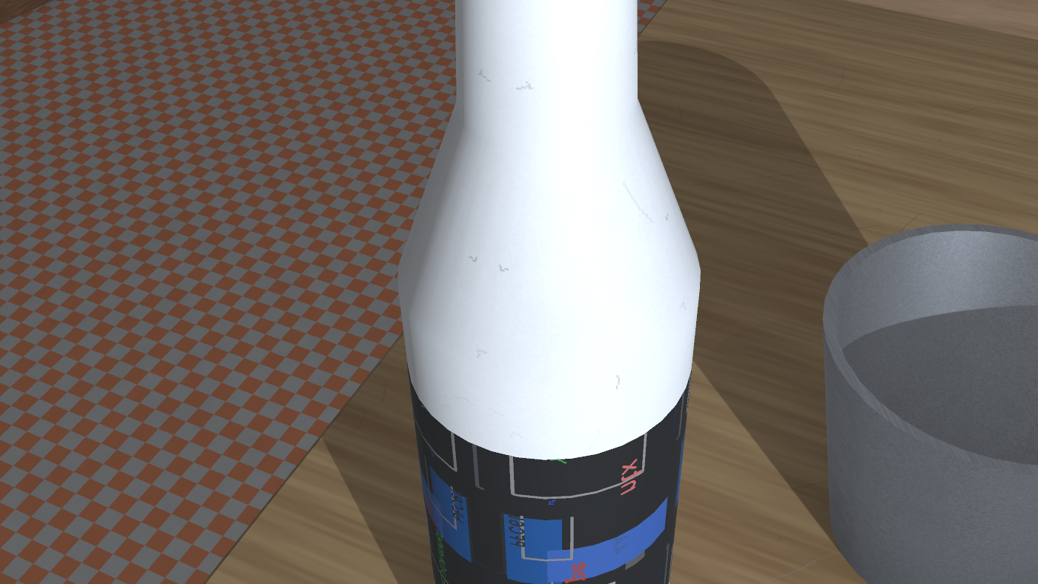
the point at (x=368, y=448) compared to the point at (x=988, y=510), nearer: point at (x=988, y=510)
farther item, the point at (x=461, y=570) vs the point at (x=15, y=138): point at (x=15, y=138)
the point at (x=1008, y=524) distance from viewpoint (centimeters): 29.1
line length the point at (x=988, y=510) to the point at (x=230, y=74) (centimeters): 211.3
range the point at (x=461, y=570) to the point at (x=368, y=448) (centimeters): 12.0
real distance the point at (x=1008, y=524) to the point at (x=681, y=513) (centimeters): 10.1
